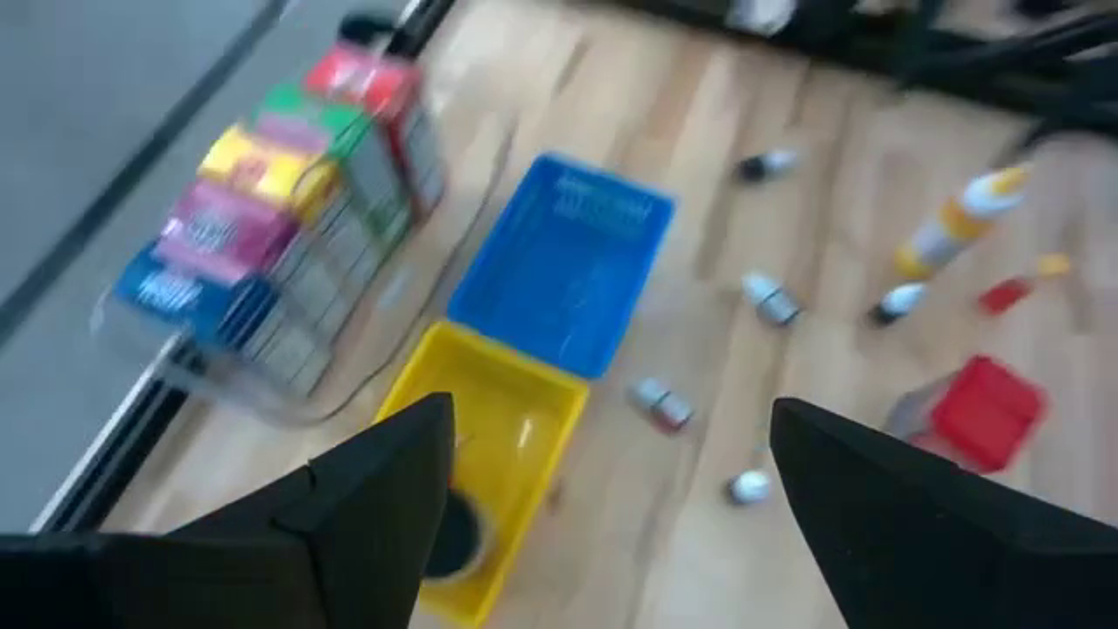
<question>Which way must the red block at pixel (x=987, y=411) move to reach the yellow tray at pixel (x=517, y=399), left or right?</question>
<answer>left</answer>
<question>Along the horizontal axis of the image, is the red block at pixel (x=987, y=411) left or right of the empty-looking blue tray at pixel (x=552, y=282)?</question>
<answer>right</answer>
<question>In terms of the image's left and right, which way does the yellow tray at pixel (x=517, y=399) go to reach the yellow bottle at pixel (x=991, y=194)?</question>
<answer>right</answer>
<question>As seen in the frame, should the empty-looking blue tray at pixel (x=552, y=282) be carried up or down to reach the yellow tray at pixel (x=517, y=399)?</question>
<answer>down</answer>
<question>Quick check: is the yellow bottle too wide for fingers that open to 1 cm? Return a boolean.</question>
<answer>true</answer>
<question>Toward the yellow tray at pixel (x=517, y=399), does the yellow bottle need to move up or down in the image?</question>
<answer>down</answer>
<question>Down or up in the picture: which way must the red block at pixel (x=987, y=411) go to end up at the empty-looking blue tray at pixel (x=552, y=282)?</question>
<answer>up</answer>
